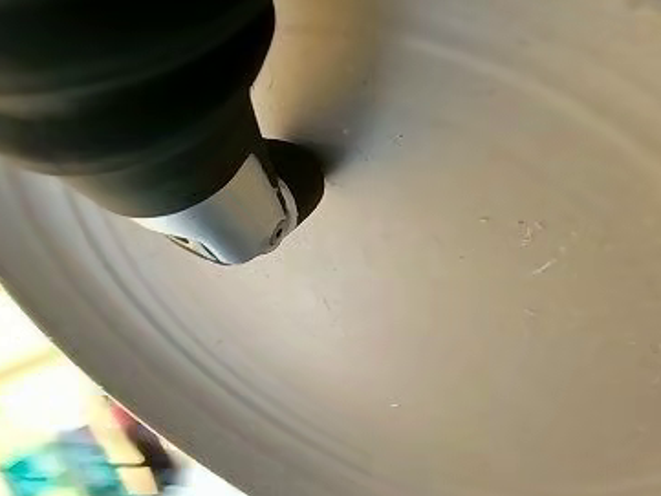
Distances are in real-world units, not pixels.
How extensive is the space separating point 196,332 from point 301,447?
0.06m

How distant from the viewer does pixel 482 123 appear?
0.07 metres

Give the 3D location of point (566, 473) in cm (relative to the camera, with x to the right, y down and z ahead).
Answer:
(5.8, 5.5, 14.3)

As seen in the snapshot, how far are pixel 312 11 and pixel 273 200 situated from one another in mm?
29

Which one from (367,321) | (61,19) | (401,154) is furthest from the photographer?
(367,321)

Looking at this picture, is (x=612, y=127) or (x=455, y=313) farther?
(x=455, y=313)

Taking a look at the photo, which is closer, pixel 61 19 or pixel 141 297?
pixel 61 19

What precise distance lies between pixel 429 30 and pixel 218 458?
0.654ft

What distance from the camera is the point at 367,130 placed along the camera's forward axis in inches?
3.37

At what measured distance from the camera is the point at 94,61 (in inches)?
1.74

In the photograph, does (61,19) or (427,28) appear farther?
(427,28)

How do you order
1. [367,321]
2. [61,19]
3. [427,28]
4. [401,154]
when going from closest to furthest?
[61,19]
[427,28]
[401,154]
[367,321]

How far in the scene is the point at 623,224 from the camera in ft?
0.24

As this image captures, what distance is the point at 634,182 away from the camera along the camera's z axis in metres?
0.07

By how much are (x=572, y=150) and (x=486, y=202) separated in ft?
0.07

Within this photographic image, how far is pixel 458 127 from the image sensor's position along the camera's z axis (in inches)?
2.96

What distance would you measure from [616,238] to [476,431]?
9.0 centimetres

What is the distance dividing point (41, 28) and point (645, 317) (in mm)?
86

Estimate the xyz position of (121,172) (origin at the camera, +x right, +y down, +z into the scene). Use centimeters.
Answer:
(-2.1, -0.7, 5.7)

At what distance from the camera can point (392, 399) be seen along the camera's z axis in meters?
0.17

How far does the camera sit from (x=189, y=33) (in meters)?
0.05

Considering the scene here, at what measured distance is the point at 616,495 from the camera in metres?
0.13

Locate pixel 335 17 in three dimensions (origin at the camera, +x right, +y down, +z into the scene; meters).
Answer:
(0.001, -0.027, 0.067)
